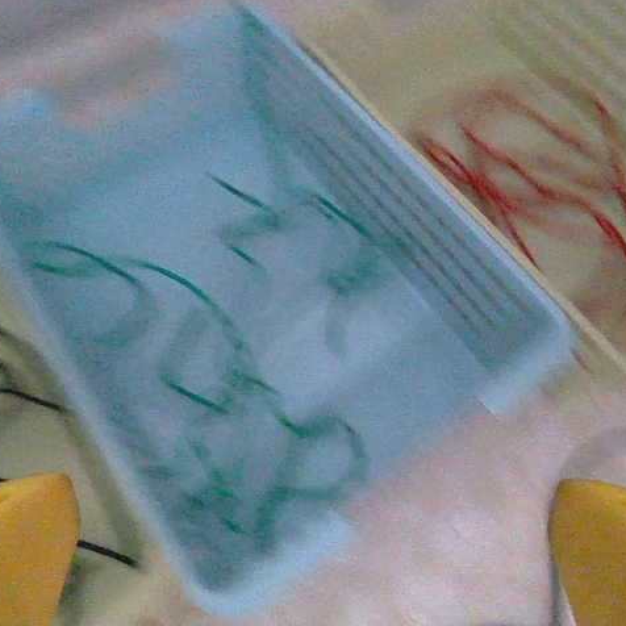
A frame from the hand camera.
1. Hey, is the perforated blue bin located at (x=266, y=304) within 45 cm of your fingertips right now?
Yes.
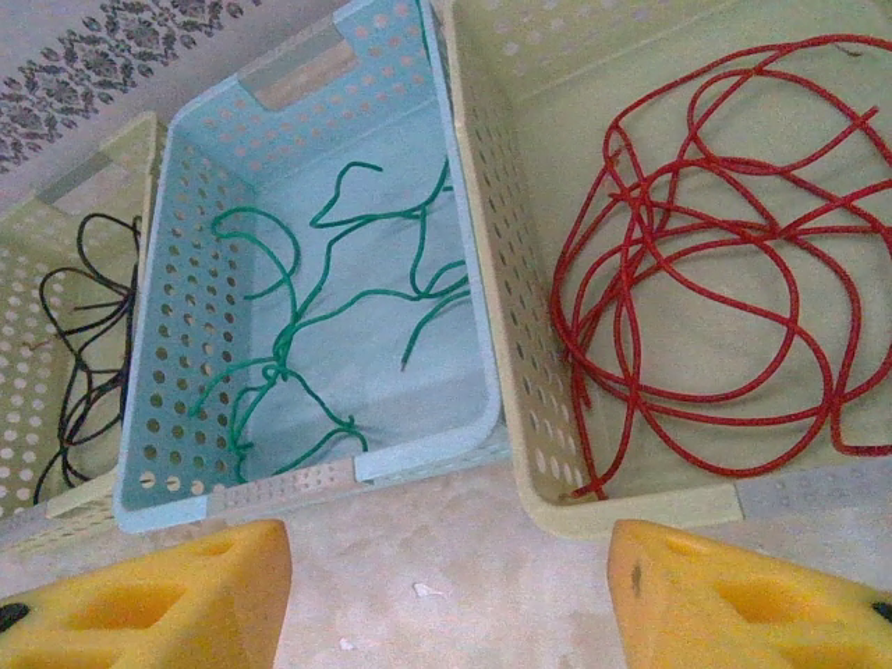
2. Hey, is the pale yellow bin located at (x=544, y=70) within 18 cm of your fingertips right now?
No.
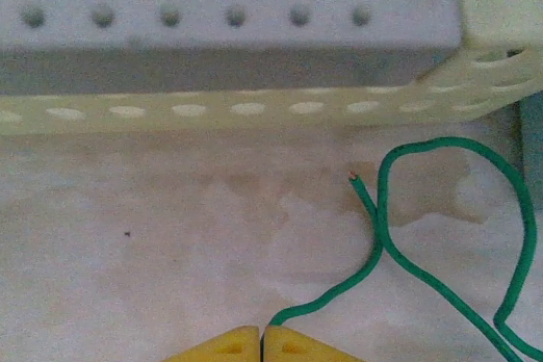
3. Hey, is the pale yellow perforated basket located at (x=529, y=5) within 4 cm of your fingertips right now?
No.
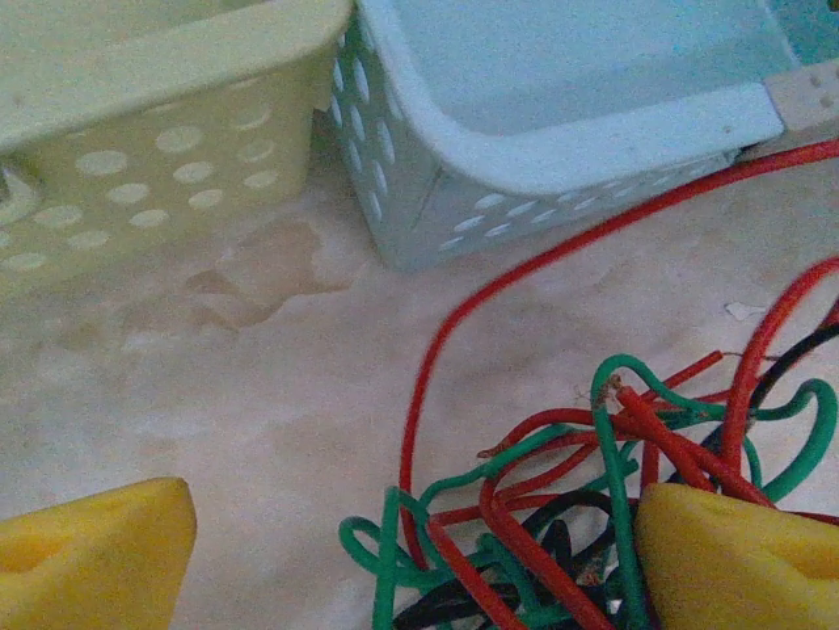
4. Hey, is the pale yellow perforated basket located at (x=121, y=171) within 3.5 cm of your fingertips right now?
No.
